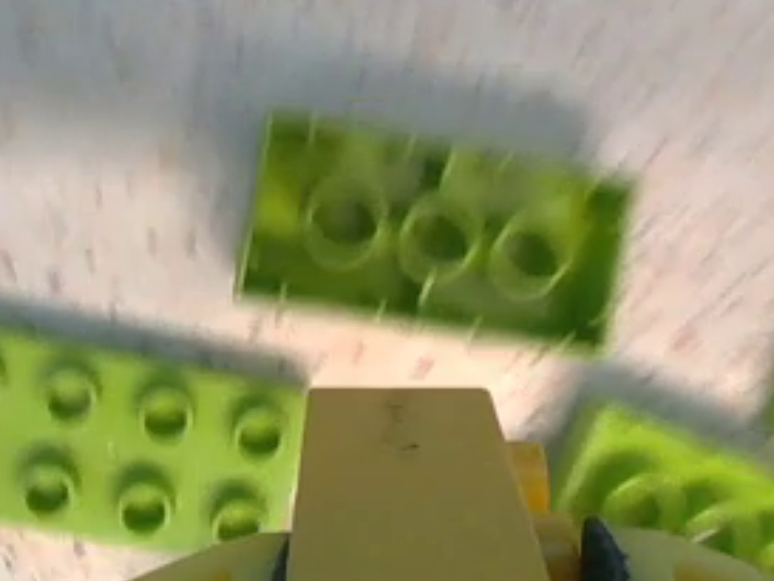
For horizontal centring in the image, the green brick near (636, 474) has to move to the left.
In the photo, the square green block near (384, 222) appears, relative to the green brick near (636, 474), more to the left.
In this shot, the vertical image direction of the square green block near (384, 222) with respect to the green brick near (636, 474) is up.
